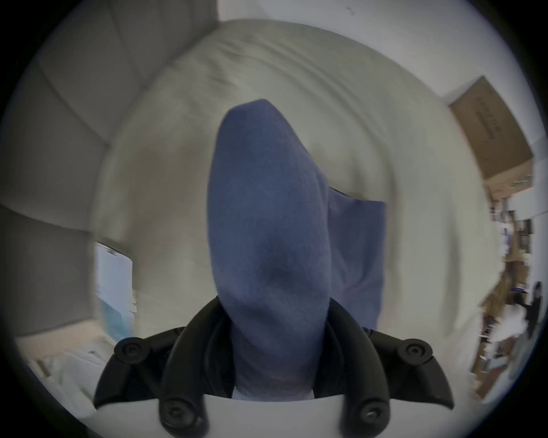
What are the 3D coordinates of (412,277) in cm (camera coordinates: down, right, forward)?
(9.2, 21.9, 18.4)

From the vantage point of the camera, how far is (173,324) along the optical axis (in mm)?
152

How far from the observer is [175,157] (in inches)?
7.20

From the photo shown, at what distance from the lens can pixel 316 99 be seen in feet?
0.716

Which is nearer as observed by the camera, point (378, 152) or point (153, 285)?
point (153, 285)

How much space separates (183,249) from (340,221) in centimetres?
19.3

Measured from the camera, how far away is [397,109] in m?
0.250

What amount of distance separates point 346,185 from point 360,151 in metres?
0.070

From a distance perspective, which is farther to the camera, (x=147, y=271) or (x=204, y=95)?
(x=204, y=95)

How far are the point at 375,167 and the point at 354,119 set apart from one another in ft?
0.313

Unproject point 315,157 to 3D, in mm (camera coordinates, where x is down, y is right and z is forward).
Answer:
(-81, 54, 198)

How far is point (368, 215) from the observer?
19.4 cm

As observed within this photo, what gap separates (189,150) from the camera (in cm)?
18.6

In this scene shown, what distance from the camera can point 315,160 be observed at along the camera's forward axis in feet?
0.647

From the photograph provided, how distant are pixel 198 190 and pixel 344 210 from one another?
182 millimetres

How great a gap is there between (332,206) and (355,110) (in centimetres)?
19.5

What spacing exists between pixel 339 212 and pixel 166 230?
0.217m

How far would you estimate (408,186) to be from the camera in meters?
0.209

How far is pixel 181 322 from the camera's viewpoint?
0.503ft

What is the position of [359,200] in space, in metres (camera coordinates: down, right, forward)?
(-0.025, 0.112, 0.194)
